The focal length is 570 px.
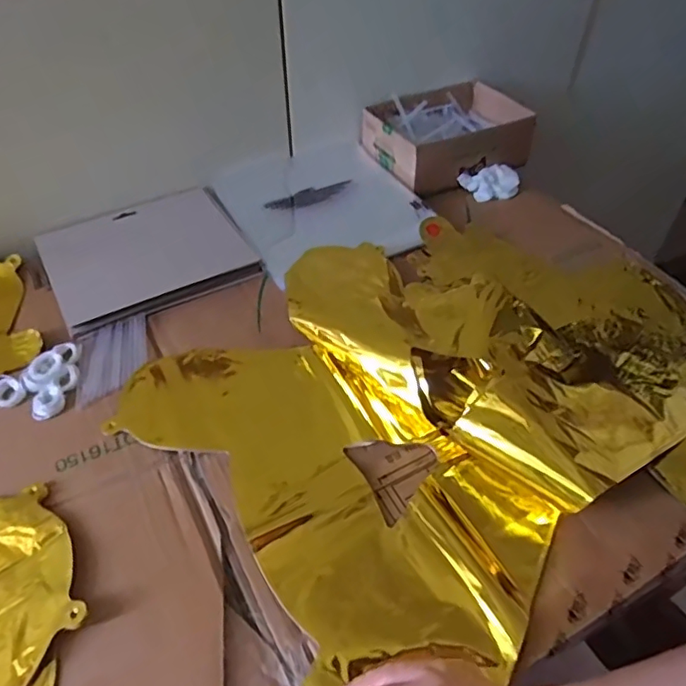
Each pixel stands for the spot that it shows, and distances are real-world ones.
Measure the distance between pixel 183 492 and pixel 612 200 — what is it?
1.364m

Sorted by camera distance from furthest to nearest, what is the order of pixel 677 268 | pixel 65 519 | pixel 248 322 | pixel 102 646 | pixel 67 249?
pixel 677 268
pixel 67 249
pixel 248 322
pixel 65 519
pixel 102 646

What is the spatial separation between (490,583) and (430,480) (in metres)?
0.083

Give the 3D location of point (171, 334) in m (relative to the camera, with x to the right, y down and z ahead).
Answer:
(-0.166, -0.009, 0.551)

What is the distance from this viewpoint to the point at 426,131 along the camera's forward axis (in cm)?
74.4

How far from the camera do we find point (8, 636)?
0.358m

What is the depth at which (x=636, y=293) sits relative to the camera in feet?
1.894

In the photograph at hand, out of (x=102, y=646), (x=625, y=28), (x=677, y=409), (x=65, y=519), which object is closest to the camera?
(x=102, y=646)

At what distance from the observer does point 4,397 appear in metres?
0.489

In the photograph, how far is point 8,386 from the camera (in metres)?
0.496

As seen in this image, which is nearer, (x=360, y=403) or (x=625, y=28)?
(x=360, y=403)

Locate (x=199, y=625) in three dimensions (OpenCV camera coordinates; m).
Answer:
(-0.093, 0.183, 0.368)

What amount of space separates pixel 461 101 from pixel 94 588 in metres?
0.741

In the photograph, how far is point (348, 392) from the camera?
49.0 cm

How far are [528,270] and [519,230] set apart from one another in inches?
3.35

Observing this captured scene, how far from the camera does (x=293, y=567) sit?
393 mm

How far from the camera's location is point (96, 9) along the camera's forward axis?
0.615 metres

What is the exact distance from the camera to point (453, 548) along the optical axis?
0.402 metres

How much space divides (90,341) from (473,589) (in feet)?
1.289

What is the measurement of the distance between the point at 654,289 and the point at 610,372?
16.4cm

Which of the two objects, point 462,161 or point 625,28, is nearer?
point 462,161

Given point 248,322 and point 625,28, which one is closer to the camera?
point 248,322

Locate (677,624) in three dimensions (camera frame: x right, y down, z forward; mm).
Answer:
(341, 286, 578)
